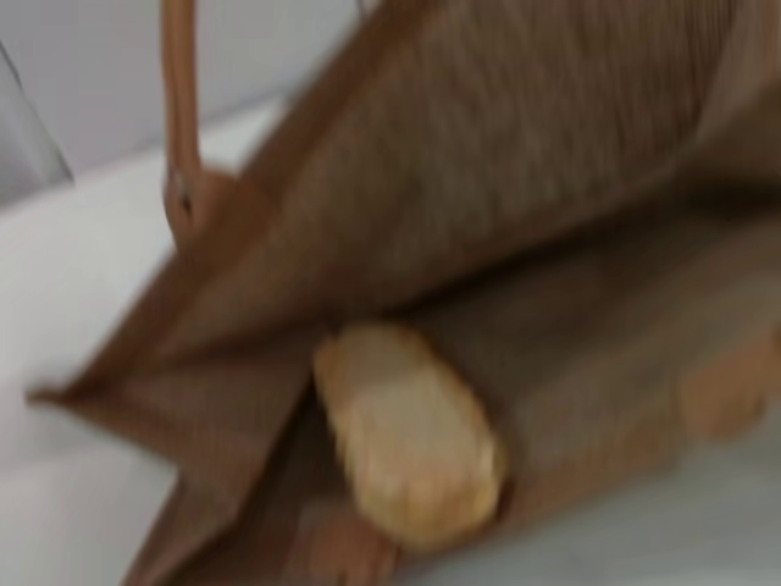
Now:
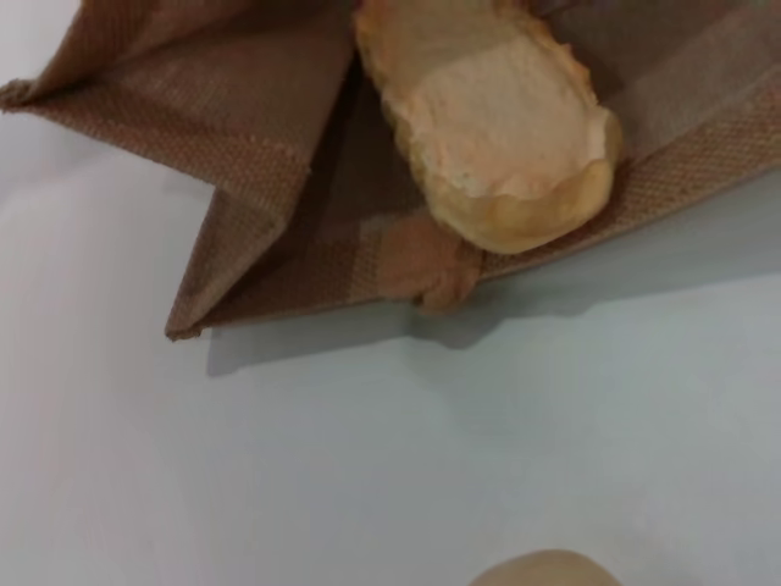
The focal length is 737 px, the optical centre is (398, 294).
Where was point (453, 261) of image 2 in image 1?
[373, 550]
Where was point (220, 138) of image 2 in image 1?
[196, 436]
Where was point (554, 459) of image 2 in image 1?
out of view
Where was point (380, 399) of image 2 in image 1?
out of view
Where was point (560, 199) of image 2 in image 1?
[458, 501]
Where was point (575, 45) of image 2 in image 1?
[479, 385]
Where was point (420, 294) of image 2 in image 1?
[344, 578]
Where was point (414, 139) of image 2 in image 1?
[349, 445]
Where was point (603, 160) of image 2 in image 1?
[491, 475]
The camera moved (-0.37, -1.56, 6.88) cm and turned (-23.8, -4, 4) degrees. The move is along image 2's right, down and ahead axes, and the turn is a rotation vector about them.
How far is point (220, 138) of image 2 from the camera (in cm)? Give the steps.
In image 1: (196, 436)
Lens distortion: small
With the camera's turn undone = (196, 436) rotated by (23.8, 4, -4) degrees = (250, 138)
Parallax in x = 250 − 220 = 30 px
Pixels from centre = 250 − 398 = -148 px
Depth = (focal length × move right − pixels from centre × move ahead) ÷ parallax = (737 × (-0.37) − (-148) × 6.88) ÷ 30 = (-272.69 − (-1018.24)) ÷ 30 = 745.55 ÷ 30 = 24.9 cm
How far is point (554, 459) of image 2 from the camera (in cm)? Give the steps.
In image 1: out of view, so can't triangulate
Depth ≈ 22.7 cm
